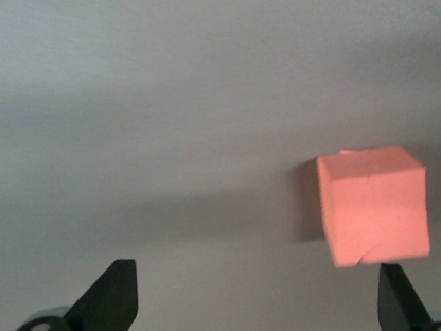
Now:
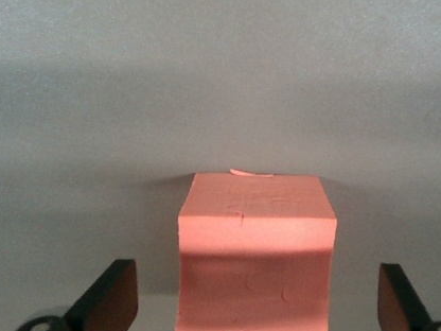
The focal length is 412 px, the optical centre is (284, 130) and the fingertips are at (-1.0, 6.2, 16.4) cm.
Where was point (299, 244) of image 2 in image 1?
[404, 188]
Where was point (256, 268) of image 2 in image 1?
[379, 206]
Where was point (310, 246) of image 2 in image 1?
[410, 188]
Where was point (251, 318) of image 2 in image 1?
[380, 238]
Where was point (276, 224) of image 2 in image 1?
[389, 177]
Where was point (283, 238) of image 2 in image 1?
[394, 185]
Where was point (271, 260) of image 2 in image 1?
[388, 200]
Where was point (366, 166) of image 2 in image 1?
[432, 132]
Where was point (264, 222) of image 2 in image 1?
[382, 176]
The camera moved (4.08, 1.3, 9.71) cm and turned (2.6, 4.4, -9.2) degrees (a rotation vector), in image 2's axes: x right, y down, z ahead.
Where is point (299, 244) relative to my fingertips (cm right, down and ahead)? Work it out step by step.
In image 1: (404, 188)
Lens distortion: small
Without the rotation = (404, 188) rotated by (-2.6, -4.4, 9.2) degrees = (359, 222)
Parallax in x = 359 - 299 = 60 px
Pixels from centre = 359 - 284 = 75 px
Depth = (focal length · move right - pixels from centre · move ahead) / parallax = (412 · 4.08 - 75 · 9.71) / 60 = (1680.96 - 728.25) / 60 = 952.71 / 60 = 15.9 cm
Right of the camera = (x - centre x) · depth / focal length = (299 - 284) · 15.9 / 412 = 0.6 cm
Down from the camera = (y - centre y) · depth / focal length = (244 - 130) · 15.9 / 412 = 4.4 cm
Offset = (right, down, depth) - fingertips = (0.6, 4.4, 15.9) - (-1.0, 6.2, 16.4) = (1.6, -1.8, -0.5) cm
Between the fingers? no
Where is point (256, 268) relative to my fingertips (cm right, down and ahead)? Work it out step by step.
In image 1: (379, 206)
Lens distortion: small
Without the rotation = (379, 206) rotated by (-2.6, -4.4, 9.2) degrees = (332, 236)
Parallax in x = 332 - 256 = 76 px
Pixels from centre = 332 - 284 = 48 px
Depth = (focal length · move right - pixels from centre · move ahead) / parallax = (412 · 4.08 - 48 · 9.71) / 76 = (1680.96 - 466.08) / 76 = 1214.88 / 76 = 16.0 cm
Right of the camera = (x - centre x) · depth / focal length = (256 - 284) · 16.0 / 412 = -1.1 cm
Down from the camera = (y - centre y) · depth / focal length = (268 - 130) · 16.0 / 412 = 5.4 cm
Offset = (right, down, depth) - fingertips = (-1.1, 5.4, 16.0) - (-1.0, 6.2, 16.4) = (-0.1, -0.8, -0.4) cm
Between the fingers? yes
